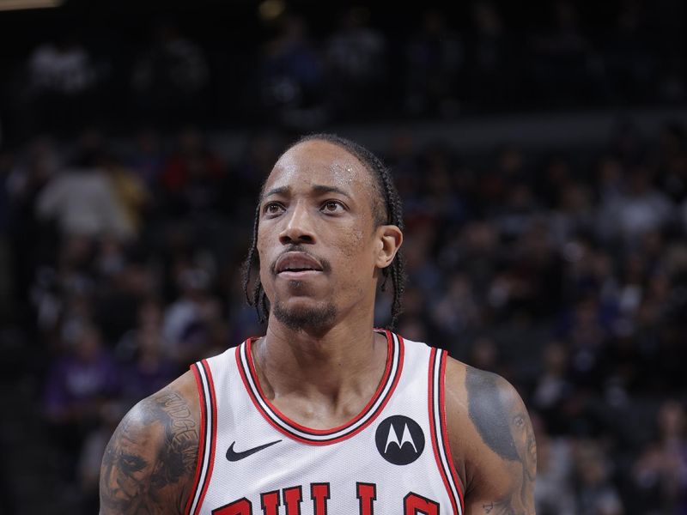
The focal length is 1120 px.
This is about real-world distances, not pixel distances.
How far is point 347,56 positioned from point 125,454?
965 centimetres

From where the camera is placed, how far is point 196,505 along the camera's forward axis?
2.88 meters

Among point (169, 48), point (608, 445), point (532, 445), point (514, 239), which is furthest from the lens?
point (169, 48)

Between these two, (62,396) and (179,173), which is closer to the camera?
(62,396)

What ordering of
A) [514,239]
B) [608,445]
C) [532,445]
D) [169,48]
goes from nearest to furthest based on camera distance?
[532,445] < [608,445] < [514,239] < [169,48]

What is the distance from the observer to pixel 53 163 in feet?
39.3

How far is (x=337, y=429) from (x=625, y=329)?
6.49 metres

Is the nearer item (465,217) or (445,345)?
(445,345)

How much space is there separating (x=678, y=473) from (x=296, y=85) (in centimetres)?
591

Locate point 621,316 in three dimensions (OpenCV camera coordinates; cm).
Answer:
(228, 48, 923)

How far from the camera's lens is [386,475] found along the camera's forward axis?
2920 millimetres

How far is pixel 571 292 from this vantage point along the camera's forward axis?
9672 millimetres

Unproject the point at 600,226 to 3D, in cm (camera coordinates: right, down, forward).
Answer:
(241, -29, 1053)

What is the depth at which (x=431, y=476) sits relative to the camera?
2.94 meters

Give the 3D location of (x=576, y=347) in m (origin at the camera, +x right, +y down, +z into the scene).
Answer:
(1.85, 0.71, 8.89)

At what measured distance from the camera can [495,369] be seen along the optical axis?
325 inches

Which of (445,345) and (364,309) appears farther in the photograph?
(445,345)

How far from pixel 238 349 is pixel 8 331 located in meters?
8.16

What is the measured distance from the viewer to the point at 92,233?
10.8 m

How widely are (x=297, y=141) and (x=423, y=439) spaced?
0.94m

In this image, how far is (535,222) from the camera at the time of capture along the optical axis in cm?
1005

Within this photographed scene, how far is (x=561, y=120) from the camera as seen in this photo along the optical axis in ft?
42.3

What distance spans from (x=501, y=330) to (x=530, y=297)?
0.51m
